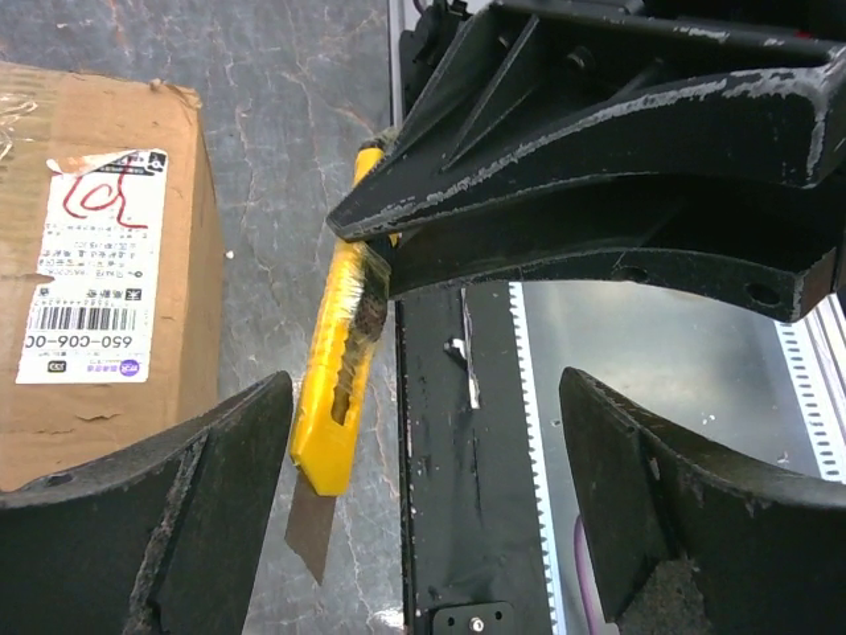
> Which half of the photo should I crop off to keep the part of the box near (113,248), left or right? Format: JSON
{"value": "right"}
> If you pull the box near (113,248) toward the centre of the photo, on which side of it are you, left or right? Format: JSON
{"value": "right"}
